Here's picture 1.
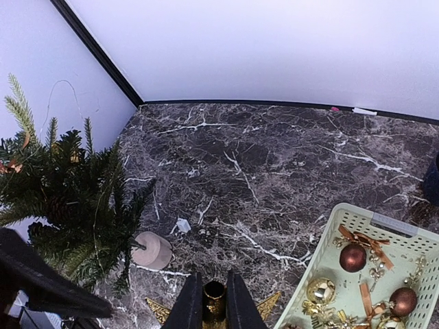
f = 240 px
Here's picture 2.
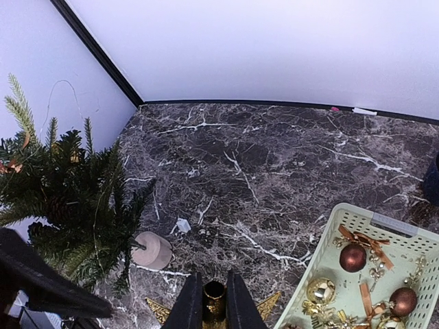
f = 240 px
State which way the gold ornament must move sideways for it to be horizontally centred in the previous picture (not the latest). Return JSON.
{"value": "left"}
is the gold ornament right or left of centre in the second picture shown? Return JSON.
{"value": "right"}
